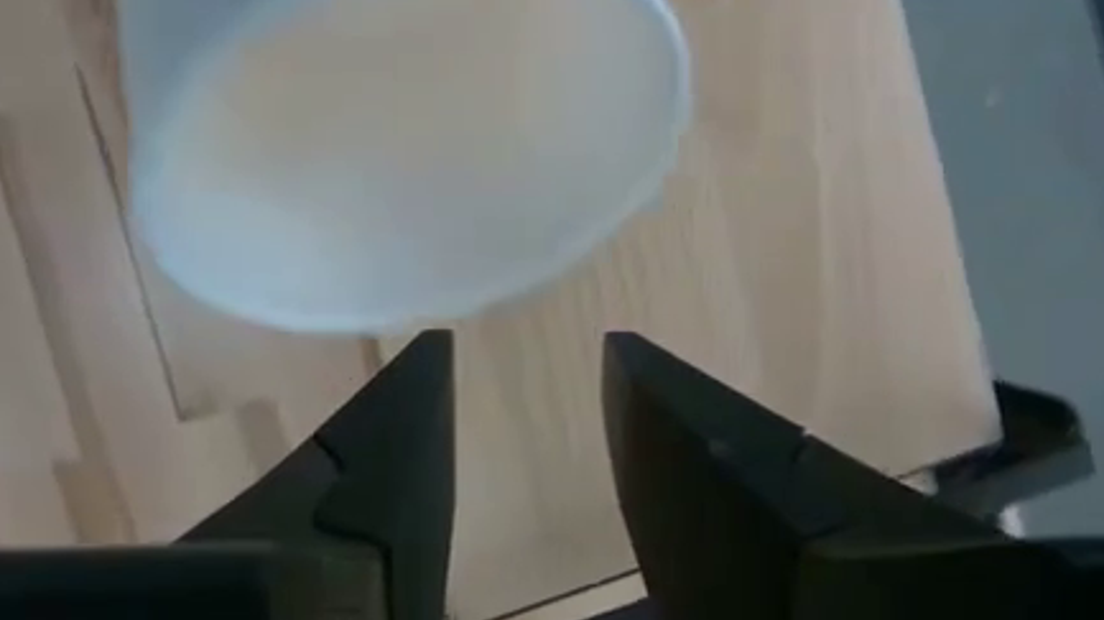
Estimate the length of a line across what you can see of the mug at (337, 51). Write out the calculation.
True size ~ 8.8 cm
Opposite edges: (123, 51), (687, 51)
Size in pixels = 687 - 123 = 564 px
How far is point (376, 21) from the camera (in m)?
0.13
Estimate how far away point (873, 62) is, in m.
0.28
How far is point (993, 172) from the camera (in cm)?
138.5
